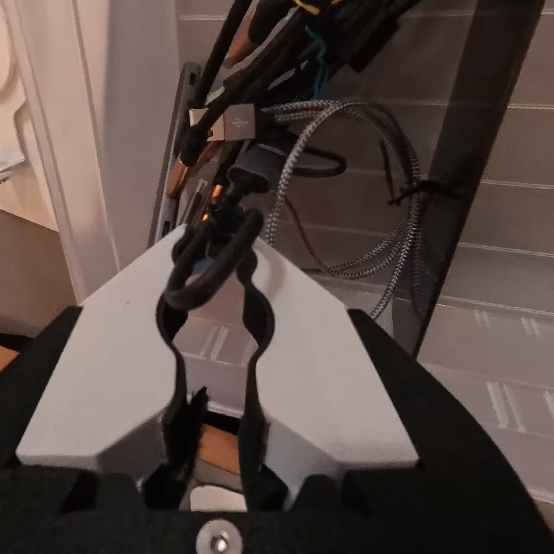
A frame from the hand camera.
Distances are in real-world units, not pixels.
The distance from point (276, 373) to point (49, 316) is thirteen inches.
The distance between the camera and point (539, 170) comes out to eight inches.
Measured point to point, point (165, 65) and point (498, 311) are nine inches apart.
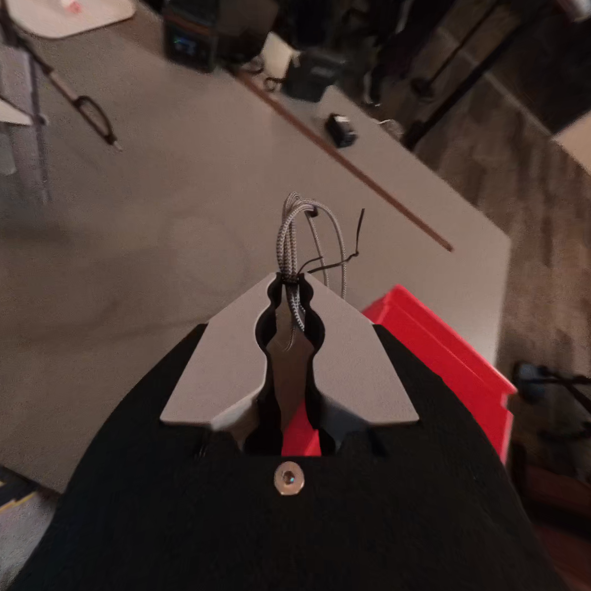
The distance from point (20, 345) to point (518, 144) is one hundred forty-five inches.
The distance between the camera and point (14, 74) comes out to seven inches.
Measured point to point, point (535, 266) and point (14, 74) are one hundred eight inches apart.
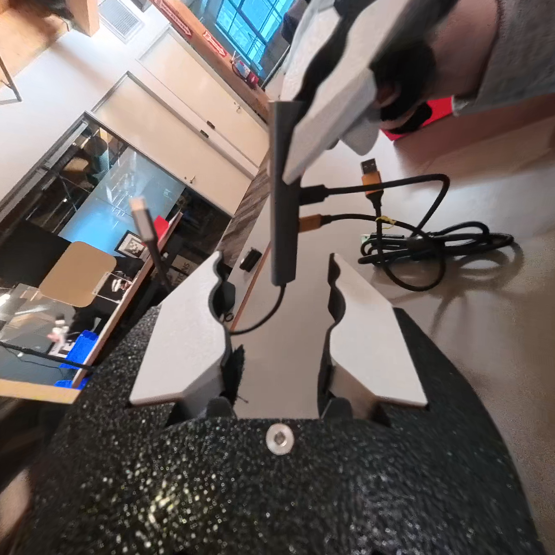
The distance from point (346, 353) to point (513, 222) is nine inches.
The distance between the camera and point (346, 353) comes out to three inches.
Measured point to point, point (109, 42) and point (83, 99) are forty inches apart.
